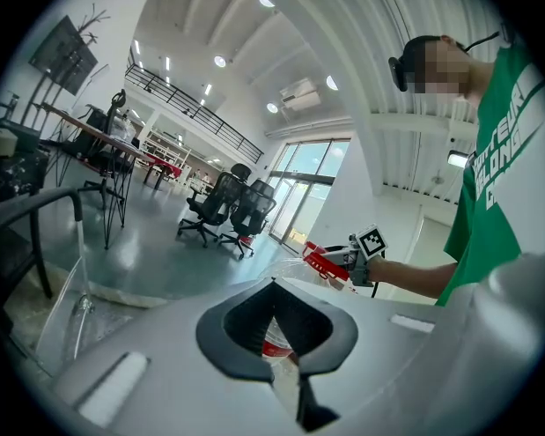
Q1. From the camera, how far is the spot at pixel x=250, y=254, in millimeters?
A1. The depth is 2278 millimeters.

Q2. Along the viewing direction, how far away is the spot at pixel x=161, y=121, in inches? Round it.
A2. Its depth is about 156 inches.

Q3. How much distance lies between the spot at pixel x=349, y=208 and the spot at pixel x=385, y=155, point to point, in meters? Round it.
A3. Estimated: 1.55 meters.

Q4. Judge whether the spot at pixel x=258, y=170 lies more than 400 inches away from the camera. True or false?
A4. false

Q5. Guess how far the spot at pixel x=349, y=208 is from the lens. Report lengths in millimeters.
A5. The depth is 3085 millimeters.

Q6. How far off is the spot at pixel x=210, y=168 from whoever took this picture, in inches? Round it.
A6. 265 inches from the camera.

